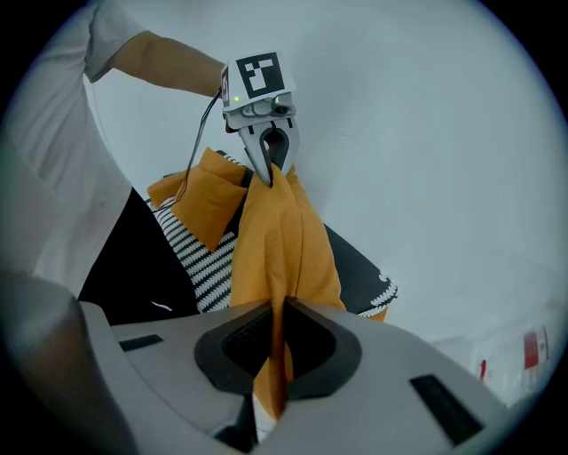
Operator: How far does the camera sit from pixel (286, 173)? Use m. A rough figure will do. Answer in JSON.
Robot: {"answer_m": 0.22}
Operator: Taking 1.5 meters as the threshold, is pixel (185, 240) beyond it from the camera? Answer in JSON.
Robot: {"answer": false}
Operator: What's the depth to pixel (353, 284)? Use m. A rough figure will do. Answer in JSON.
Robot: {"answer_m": 0.57}
